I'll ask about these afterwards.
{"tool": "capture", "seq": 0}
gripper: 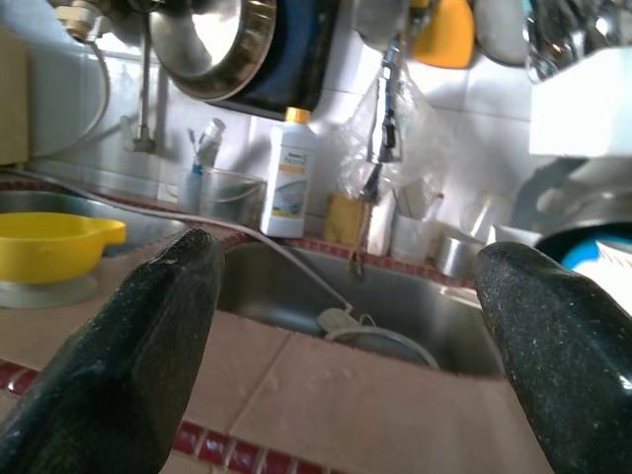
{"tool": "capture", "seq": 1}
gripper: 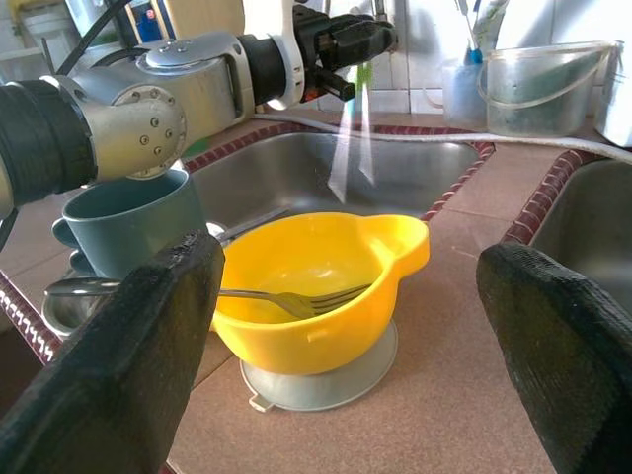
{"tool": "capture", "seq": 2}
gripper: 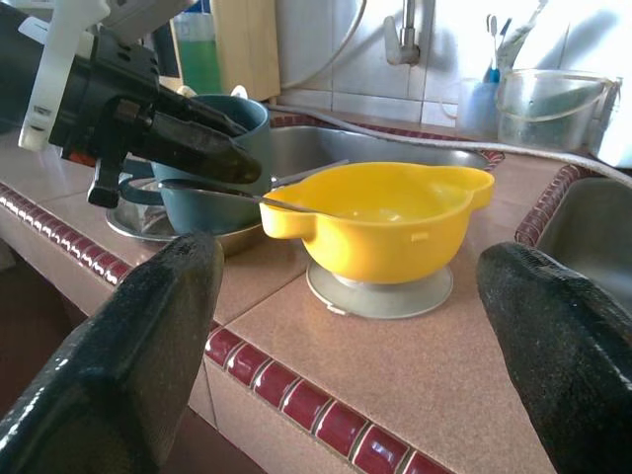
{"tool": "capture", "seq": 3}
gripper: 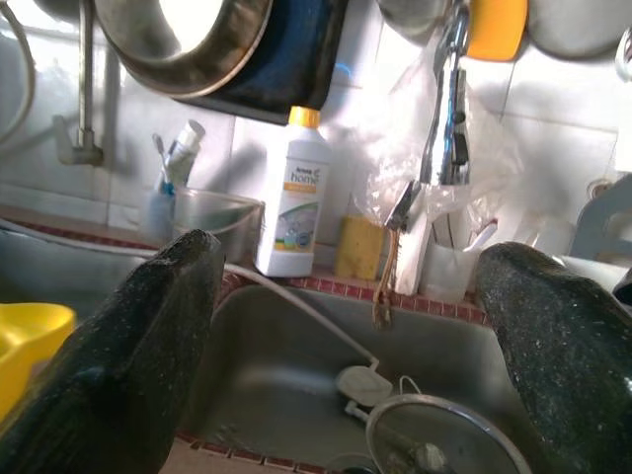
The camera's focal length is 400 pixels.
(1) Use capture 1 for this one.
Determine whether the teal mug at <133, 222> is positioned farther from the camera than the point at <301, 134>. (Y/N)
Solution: N
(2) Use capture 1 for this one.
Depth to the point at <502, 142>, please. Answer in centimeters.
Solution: 46.0 cm
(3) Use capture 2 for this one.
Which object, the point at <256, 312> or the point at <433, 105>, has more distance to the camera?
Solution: the point at <433, 105>
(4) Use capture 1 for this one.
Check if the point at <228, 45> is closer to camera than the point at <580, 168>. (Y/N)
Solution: Y
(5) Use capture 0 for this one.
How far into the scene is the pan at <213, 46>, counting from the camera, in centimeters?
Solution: 67.8 cm
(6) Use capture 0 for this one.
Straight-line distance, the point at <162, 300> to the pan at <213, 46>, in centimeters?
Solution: 70.9 cm
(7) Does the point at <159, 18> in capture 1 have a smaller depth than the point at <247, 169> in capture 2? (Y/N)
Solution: N
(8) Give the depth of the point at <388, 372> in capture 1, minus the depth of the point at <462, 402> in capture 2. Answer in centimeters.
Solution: 3.9 cm
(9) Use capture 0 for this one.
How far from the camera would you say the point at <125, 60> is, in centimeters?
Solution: 80.9 cm
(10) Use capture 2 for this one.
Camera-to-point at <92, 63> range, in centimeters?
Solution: 16.4 cm
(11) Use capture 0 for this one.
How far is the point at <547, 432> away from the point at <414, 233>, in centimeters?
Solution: 63.6 cm
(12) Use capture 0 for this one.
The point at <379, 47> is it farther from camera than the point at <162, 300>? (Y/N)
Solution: Y
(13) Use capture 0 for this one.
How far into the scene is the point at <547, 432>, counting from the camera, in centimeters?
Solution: 7.3 cm
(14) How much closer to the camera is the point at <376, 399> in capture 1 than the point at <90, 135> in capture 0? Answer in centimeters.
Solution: 65.2 cm
